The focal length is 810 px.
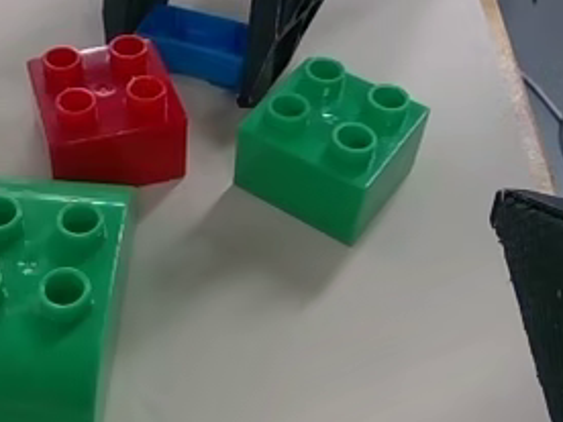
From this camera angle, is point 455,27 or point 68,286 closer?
point 68,286

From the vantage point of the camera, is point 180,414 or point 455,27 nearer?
point 180,414

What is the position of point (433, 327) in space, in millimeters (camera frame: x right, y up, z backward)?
(30, -24, -172)

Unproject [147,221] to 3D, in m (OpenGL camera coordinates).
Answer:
(-0.031, -0.002, -0.184)

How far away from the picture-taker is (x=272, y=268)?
0.179 metres

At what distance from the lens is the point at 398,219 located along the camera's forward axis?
0.192 meters

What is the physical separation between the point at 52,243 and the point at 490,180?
10.8cm

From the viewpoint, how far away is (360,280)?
17.9cm

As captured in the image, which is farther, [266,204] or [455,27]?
[455,27]

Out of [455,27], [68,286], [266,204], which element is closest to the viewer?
[68,286]

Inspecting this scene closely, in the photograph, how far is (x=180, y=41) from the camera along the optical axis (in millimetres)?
217

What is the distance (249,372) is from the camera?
0.160 metres

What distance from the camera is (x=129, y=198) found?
0.165 meters

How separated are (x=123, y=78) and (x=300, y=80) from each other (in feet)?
0.137

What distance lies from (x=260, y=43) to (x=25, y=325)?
0.099 meters

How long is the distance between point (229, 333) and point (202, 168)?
4.8 centimetres

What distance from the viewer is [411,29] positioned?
239 mm

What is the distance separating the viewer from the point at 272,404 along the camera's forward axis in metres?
0.156

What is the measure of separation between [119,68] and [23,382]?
3.31 inches

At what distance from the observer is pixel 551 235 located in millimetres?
96

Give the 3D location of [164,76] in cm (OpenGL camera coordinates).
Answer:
(-2.8, 3.2, -18.8)

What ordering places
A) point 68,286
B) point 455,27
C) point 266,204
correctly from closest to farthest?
1. point 68,286
2. point 266,204
3. point 455,27

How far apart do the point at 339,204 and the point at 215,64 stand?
6.0 cm
